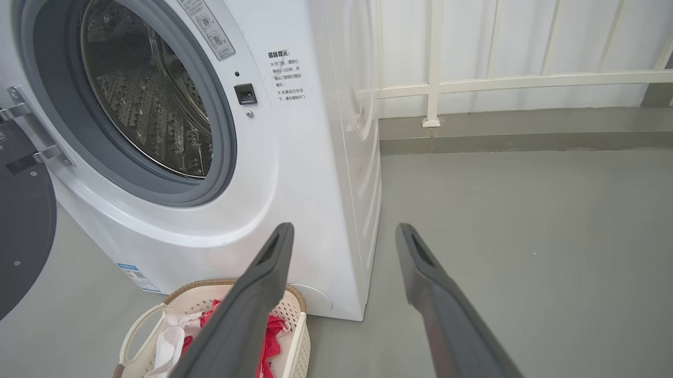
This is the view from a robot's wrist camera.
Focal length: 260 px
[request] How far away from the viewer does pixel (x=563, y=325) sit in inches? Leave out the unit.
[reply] 17.8
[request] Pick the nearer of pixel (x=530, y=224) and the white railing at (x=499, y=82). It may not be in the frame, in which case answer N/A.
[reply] pixel (x=530, y=224)
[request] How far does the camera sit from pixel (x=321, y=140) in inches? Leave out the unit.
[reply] 11.5
